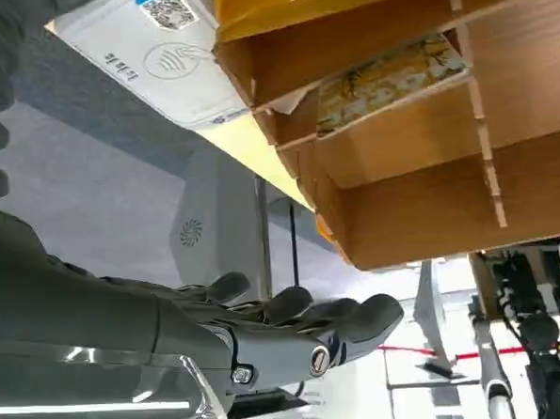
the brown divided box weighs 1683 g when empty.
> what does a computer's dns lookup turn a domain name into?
an ip address
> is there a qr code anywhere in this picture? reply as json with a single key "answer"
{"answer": "yes"}
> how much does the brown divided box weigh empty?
1683 g
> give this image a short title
robot hand beside a divided box
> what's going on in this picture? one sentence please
a dark robotic hand reaches in near a brown divided box with a patterned item in it, with a white device showing a contactless symbol close by.
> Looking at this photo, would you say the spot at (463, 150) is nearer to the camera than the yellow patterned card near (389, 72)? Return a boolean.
False
